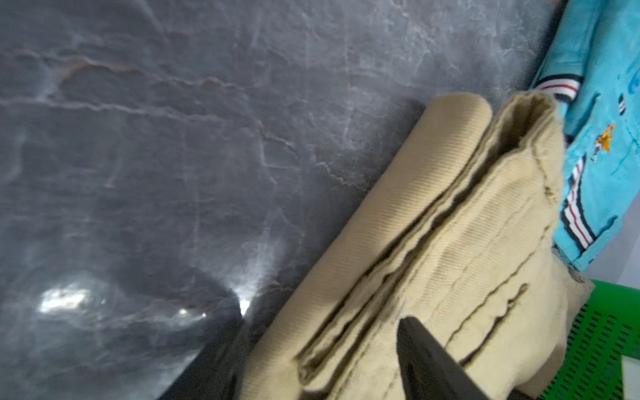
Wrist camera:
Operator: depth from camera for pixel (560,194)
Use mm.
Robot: Approximately 126mm.
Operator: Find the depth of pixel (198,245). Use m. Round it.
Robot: Approximately 0.08m.
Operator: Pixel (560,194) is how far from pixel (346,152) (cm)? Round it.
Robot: Approximately 11cm.
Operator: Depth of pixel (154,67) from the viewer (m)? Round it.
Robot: Approximately 0.06m.
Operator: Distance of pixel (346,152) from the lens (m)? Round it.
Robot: Approximately 0.10m.
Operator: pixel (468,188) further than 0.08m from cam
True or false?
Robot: True.
